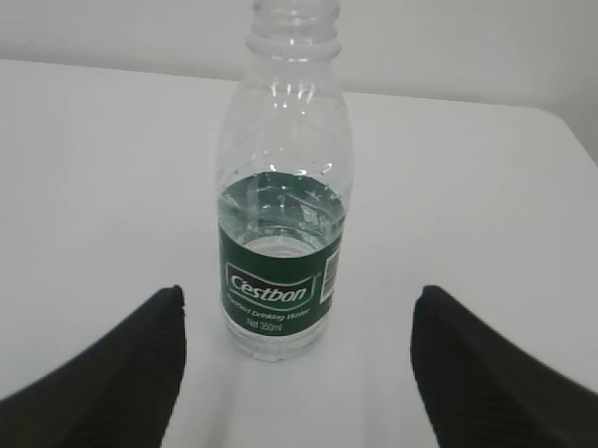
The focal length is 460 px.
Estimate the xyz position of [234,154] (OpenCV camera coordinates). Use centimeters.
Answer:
(-2.7, -2.1, 18.2)

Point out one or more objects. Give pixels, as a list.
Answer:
- Nongfu Spring water bottle [282,196]

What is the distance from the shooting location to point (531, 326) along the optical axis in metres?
0.26

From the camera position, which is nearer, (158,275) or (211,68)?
(158,275)

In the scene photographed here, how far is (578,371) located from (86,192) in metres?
0.33

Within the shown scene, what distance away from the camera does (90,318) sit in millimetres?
251

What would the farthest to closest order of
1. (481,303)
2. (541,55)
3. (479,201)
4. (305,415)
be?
1. (541,55)
2. (479,201)
3. (481,303)
4. (305,415)

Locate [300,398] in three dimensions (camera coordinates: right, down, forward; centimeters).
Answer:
(0.0, 9.2, 22.3)

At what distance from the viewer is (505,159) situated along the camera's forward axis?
0.41 meters

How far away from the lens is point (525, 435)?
0.217 ft

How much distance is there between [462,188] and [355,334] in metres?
0.17

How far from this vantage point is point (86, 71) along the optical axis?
19.28 inches

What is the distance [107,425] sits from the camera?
74mm

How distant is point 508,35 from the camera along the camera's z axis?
0.45 metres

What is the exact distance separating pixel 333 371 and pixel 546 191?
246 millimetres

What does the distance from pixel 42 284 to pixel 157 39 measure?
30.9 cm

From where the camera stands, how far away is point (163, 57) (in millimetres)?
497

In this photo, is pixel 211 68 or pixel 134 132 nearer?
pixel 134 132
